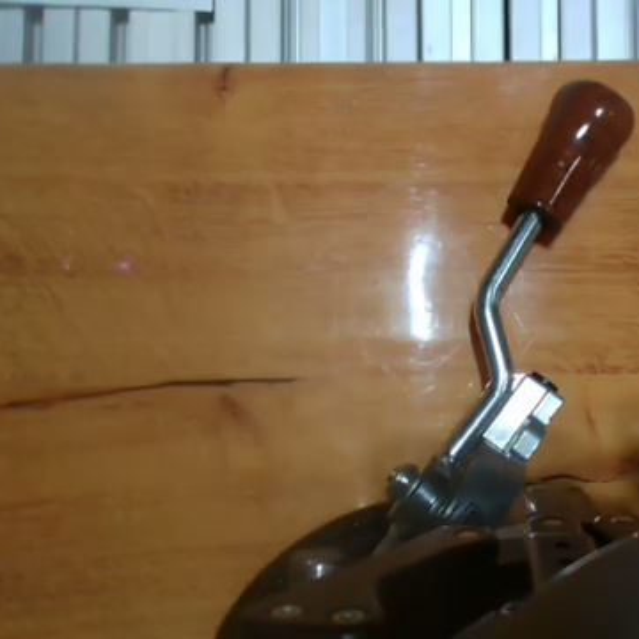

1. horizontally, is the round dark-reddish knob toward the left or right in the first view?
right
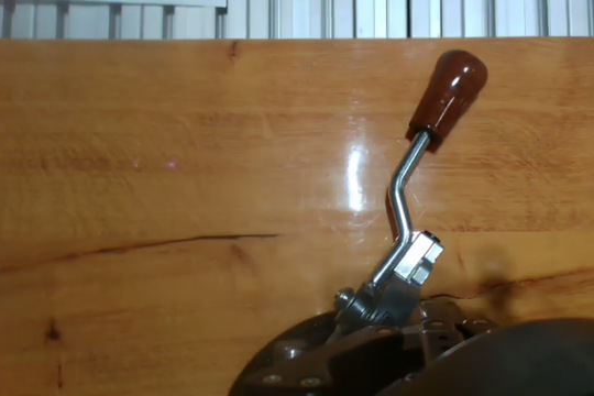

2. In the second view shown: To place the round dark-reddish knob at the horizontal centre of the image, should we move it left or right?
left
